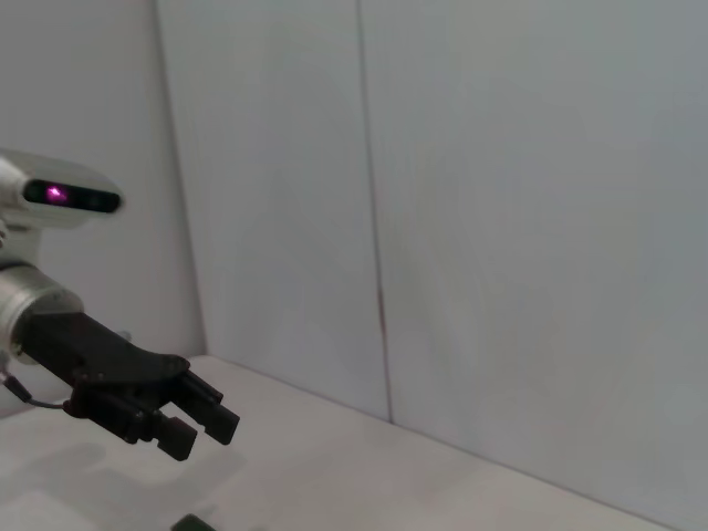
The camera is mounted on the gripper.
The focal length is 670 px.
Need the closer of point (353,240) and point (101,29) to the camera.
point (353,240)
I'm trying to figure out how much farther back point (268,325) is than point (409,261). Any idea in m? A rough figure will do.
0.23
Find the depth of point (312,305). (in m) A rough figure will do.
0.81
